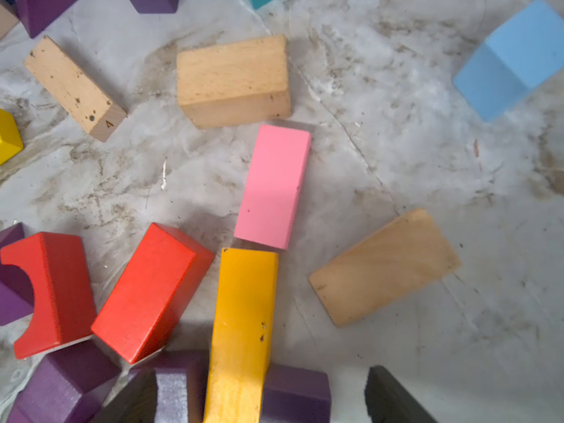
Query: To point the jaws dead-on at the purple brick seen at <294, 407>, how much should they move horizontally and vertically in the tool frame?
(A) 1.3cm to the right, 3.1cm down (B) 1.3cm to the right, 3.1cm up
Result: A
Query: In a straight line, how far is the orange bar seen at <243, 342> from the fingertips?
(A) 2.6cm (B) 1.4cm (C) 0.8cm (D) 4.7cm
Result: D
Query: How far is it, along the gripper's heading, from the fingertips to the purple brick seen at <294, 407>?
Result: 1.2cm.
